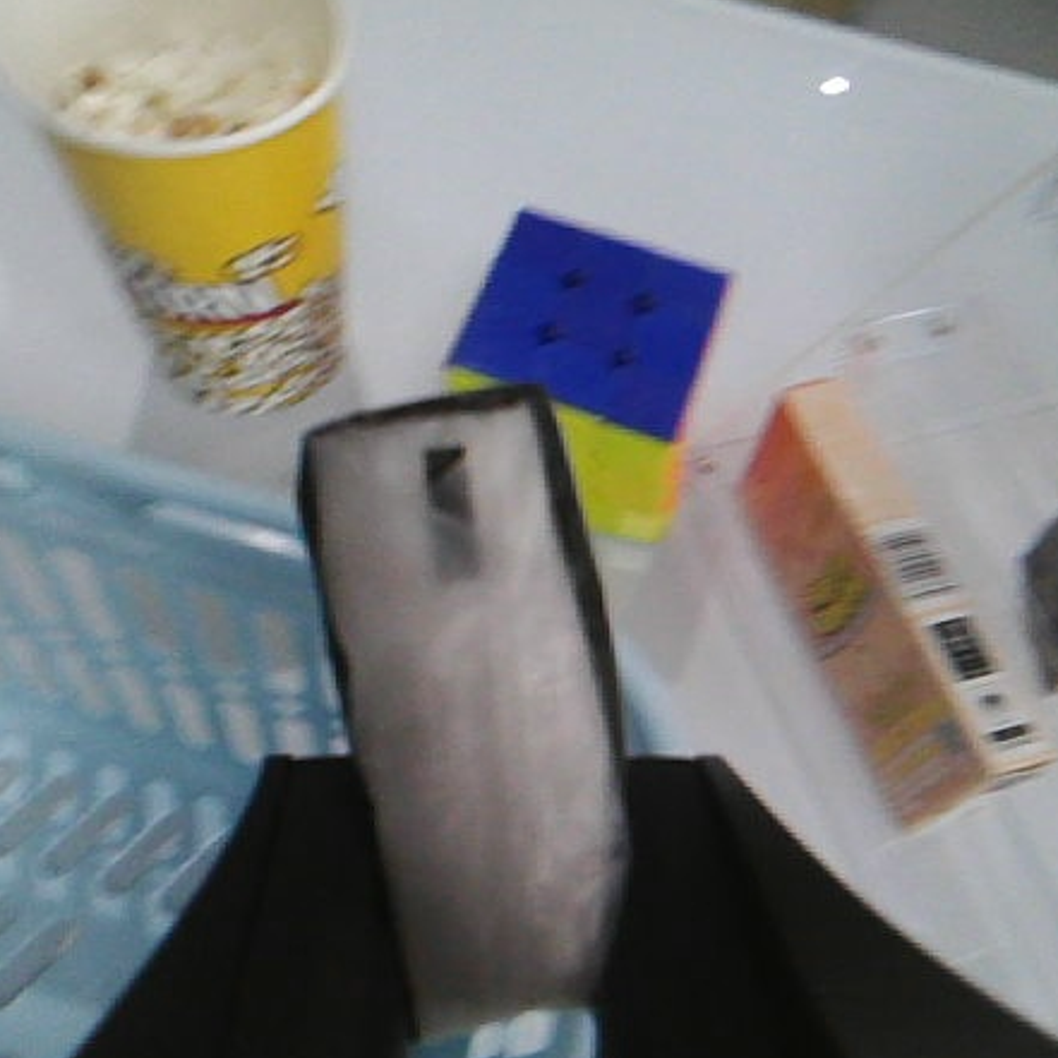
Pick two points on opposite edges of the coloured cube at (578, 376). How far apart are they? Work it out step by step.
True size ~ 8.7 cm
Edge pixels: (460, 337), (687, 413)
Apparent size = sqrt((687 - 460)**2 + (413 - 337)**2) = 239 px
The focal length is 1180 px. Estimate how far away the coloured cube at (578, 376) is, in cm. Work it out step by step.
Distance from the camera = focal length * true size / apparent size = 1180 * 8.7 / 239 = 43.0 cm
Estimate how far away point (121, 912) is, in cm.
41.5
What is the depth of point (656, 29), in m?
0.648
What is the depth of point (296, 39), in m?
0.406
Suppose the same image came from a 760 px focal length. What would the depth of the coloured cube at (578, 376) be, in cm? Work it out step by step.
Distance from the camera = focal length * true size / apparent size = 760 * 8.7 / 239 = 27.7 cm
